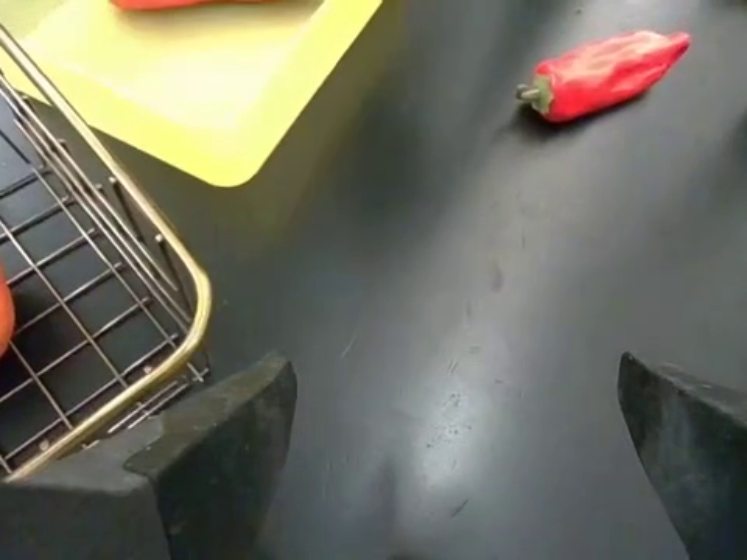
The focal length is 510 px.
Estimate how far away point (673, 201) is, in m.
0.34
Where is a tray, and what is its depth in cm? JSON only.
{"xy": [101, 363], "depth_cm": 24.7}
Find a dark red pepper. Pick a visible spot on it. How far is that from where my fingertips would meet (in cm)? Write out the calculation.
Where the fingertips would meet: at (462, 372), depth: about 11.0 cm
Dark red pepper: at (592, 78), depth: about 32.5 cm
Ahead = object depth - fingertip depth = 32.5 - 11.0 = 21.5 cm
Right of the fingertips: about 10.4 cm
Down from the fingertips: about -15.3 cm
Straight-line distance = sqrt(ahead^2 + right^2 + down^2) = sqrt(21.5^2 + 10.4^2 + (-15.3)^2) = 28.4 cm
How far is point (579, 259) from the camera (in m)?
0.31
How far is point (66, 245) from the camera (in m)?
0.27
